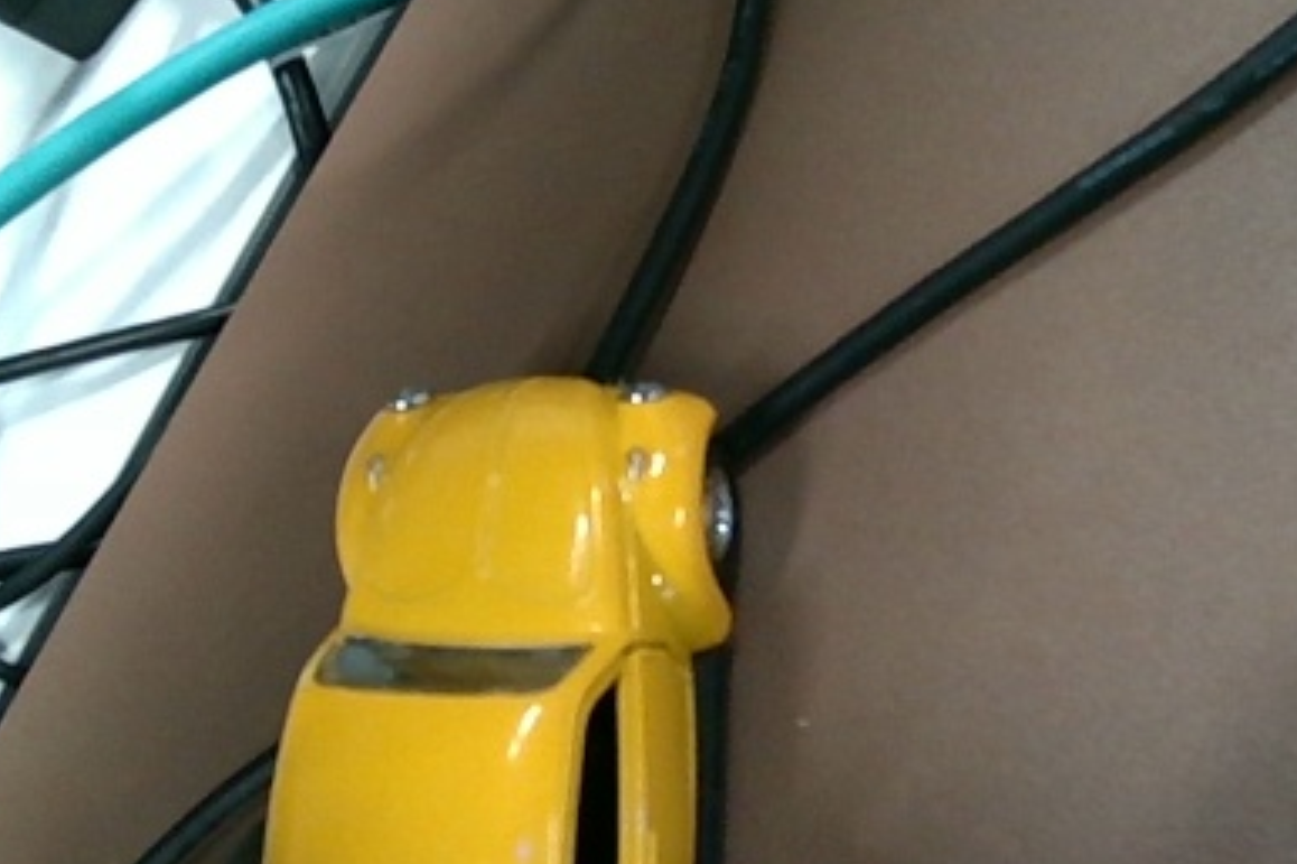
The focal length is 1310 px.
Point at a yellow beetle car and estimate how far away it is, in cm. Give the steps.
Position in the image: (482, 801)
Endpoints: (274, 792), (693, 810)
Apparent span = sqrt((693 - 274)^2 + (810 - 792)^2) = 419 px
Physical span: about 4.4 cm
Depth = focal length * physical span / apparent span = 1310 * 4.4 / 419 = 13.8 cm
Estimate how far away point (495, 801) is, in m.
0.126
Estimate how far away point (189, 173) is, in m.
0.249
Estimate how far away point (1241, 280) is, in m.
0.145
